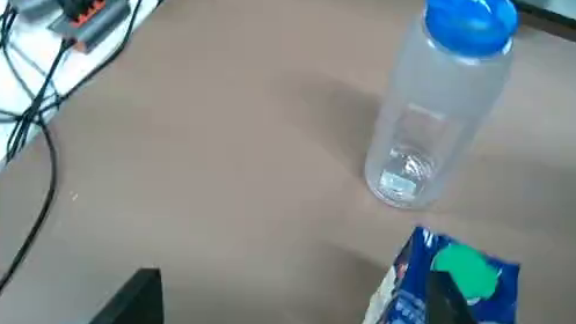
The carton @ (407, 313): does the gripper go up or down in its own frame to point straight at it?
Down.
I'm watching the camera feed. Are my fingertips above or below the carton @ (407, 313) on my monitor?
Above.
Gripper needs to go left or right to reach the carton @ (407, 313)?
Right.
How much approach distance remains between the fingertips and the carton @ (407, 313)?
Approx. 9.4 centimetres.
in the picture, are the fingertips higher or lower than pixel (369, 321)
Higher.
